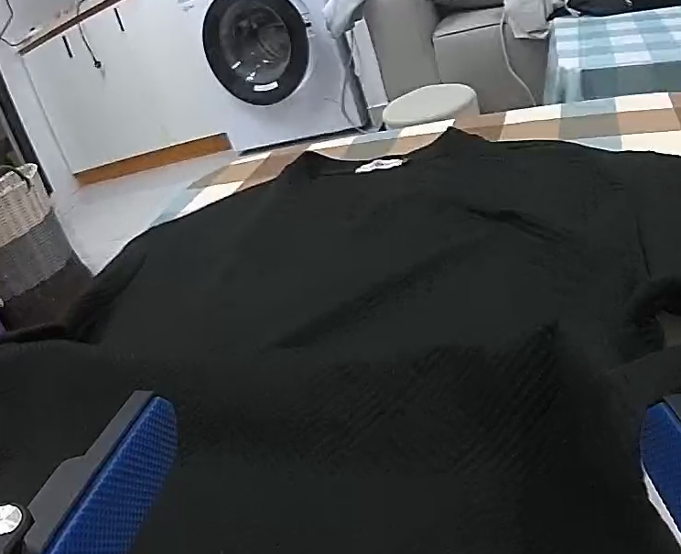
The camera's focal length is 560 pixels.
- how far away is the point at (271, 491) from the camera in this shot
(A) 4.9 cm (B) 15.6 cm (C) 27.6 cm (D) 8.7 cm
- C
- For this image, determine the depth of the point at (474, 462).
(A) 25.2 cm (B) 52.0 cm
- A
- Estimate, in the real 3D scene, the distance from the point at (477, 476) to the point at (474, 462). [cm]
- 0.8 cm
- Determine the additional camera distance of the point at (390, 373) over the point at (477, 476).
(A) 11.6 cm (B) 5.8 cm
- B
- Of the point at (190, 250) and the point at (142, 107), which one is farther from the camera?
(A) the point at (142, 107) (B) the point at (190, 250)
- A
